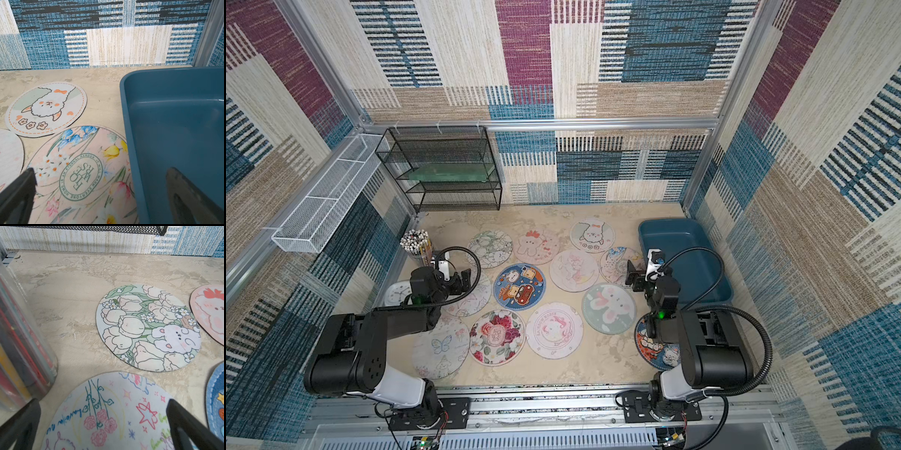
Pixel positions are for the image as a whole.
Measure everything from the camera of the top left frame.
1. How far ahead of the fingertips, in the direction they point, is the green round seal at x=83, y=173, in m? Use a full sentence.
Projected onto the approach axis, the distance from the fingertips to the green round seal at x=83, y=173 comes to 0.078 m.
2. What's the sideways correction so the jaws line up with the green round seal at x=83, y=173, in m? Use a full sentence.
The lateral offset of the green round seal at x=83, y=173 from the gripper fingertips is 0.028 m to the left.
